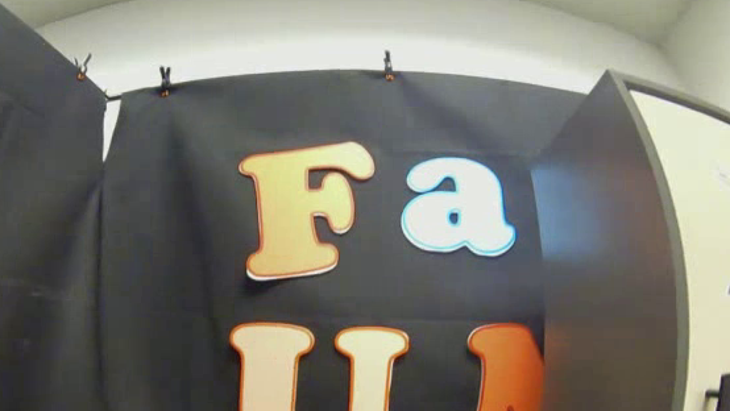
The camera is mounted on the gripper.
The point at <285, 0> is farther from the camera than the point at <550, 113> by 56.6 cm.
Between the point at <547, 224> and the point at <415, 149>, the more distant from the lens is the point at <415, 149>.
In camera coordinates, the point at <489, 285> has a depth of 77.0 cm.
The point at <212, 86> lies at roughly 100.4 cm from the camera.
